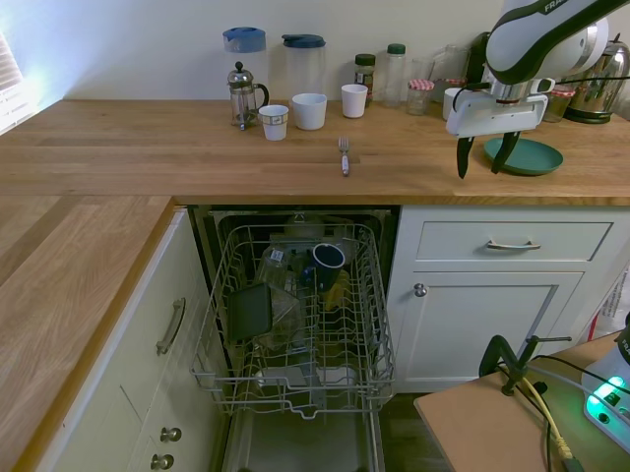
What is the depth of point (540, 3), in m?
0.51
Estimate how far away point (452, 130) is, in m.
0.73
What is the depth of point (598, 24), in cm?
55.8
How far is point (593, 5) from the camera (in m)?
0.46
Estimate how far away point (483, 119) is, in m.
0.73
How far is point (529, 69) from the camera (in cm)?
54.8
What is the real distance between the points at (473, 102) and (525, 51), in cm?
16.7
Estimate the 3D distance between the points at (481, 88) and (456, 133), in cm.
8.7
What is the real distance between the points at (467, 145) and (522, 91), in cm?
12.7
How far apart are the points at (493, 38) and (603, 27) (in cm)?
15.7
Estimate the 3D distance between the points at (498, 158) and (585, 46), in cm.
28.4
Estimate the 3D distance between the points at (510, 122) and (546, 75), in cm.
17.4
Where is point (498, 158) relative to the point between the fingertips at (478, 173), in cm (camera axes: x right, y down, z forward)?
3.8, -3.0, -0.9
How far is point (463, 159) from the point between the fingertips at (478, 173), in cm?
7.0
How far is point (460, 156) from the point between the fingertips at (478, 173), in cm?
7.1
